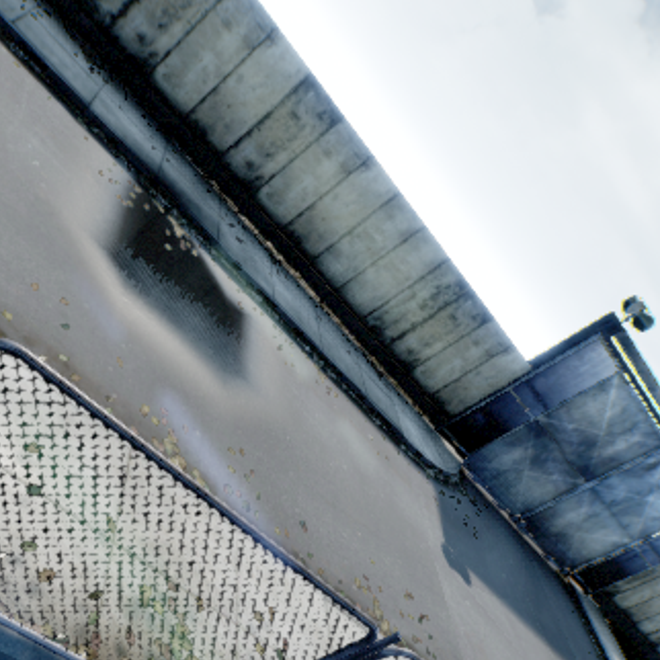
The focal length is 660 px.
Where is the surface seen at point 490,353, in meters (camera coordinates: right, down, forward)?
(4.68, 0.80, 20.39)

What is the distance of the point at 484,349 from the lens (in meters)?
20.3

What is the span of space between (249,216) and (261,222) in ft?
1.18

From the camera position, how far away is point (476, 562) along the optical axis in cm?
1720

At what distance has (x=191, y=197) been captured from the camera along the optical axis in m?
14.5

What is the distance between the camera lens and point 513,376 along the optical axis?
20.9m

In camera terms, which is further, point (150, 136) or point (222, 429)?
point (150, 136)

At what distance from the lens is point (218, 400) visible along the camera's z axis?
1021 centimetres

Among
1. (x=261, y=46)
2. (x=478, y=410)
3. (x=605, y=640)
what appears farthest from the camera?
(x=605, y=640)

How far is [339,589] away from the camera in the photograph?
9892mm

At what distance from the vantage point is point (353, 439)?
1472 cm

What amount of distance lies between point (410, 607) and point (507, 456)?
1172cm

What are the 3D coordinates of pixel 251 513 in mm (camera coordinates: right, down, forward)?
(-1131, 2607, 9003)

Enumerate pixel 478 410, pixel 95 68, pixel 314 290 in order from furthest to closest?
pixel 478 410 > pixel 314 290 > pixel 95 68

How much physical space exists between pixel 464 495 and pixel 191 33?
14788 mm

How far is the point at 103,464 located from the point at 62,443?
54 centimetres

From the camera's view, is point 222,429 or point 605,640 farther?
point 605,640

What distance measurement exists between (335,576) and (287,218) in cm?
1002

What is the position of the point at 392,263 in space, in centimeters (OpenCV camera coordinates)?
(160, -173, 1842)

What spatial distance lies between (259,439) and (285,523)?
5.07 feet

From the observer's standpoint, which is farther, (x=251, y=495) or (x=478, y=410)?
(x=478, y=410)

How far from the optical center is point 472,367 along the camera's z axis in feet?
67.6

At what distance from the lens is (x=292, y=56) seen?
15.4 meters
